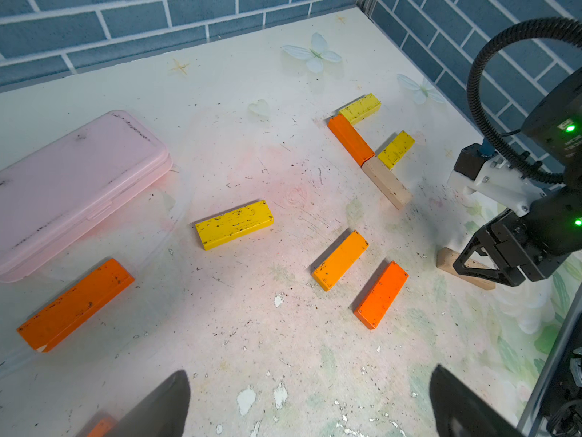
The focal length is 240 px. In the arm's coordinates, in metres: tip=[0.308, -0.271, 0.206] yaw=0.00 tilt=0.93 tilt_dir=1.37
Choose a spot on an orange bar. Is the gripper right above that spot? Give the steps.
Orange bar: pixel (66, 313)
Going straight down, the gripper lands at: (263, 359)
Error right in the image ≈ -0.186 m
Error up in the image ≈ 0.038 m
Image right, in the arm's axes = (cos(yaw), sin(yaw)) = (cos(0.00), sin(0.00)) = (1.000, 0.000)
Image up, in the arm's axes = (-sin(yaw), cos(yaw)) = (0.000, 1.000)
Move = error right × image right + error up × image up = -0.186 × (1.000, 0.000) + 0.038 × (0.000, 1.000) = (-0.186, 0.038) m
New position = tip + move = (0.308, -0.271) + (-0.186, 0.038) = (0.122, -0.233) m
Distance to move = √((-0.186)² + 0.038²) = 0.190 m
Lined up (within 0.02 m)? 0.190 ≥ 0.02, so no
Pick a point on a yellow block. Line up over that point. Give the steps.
Yellow block: pixel (223, 228)
Going straight down, the gripper lands at: (263, 359)
Error right in the image ≈ -0.058 m
Error up in the image ≈ 0.132 m
Image right, in the arm's axes = (cos(yaw), sin(yaw)) = (cos(0.00), sin(0.00)) = (1.000, 0.000)
Image up, in the arm's axes = (-sin(yaw), cos(yaw)) = (0.000, 1.000)
Move = error right × image right + error up × image up = -0.058 × (1.000, 0.000) + 0.132 × (0.000, 1.000) = (-0.058, 0.132) m
New position = tip + move = (0.308, -0.271) + (-0.058, 0.132) = (0.250, -0.139) m
Distance to move = √((-0.058)² + 0.132²) = 0.144 m
Lined up before the move (within 0.02 m)? 0.144 ≥ 0.02, so no
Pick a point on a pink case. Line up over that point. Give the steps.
Pink case: pixel (37, 205)
Going straight down, the gripper lands at: (263, 359)
Error right in the image ≈ -0.231 m
Error up in the image ≈ 0.129 m
Image right, in the arm's axes = (cos(yaw), sin(yaw)) = (cos(0.00), sin(0.00)) = (1.000, 0.000)
Image up, in the arm's axes = (-sin(yaw), cos(yaw)) = (0.000, 1.000)
Move = error right × image right + error up × image up = -0.231 × (1.000, 0.000) + 0.129 × (0.000, 1.000) = (-0.231, 0.129) m
New position = tip + move = (0.308, -0.271) + (-0.231, 0.129) = (0.077, -0.142) m
Distance to move = √((-0.231)² + 0.129²) = 0.265 m
Lined up before the move (within 0.02 m)? 0.265 ≥ 0.02, so no
